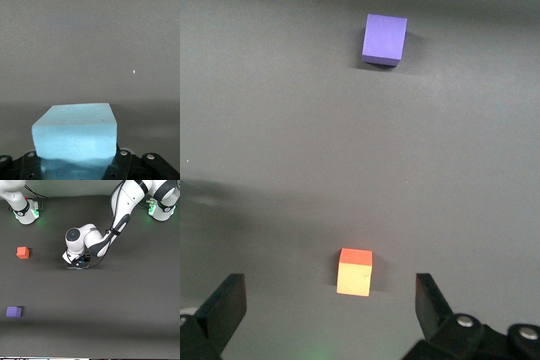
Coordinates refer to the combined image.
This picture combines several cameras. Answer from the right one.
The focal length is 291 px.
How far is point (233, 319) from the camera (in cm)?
13.7
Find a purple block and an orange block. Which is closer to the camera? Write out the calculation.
Purple block: at (384, 39), depth: about 44.5 cm
Orange block: at (354, 272), depth: about 53.0 cm
Depths: 44.5 < 53.0
Closer to the camera: purple block
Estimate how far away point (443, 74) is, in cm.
50.0
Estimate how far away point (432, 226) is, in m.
0.555
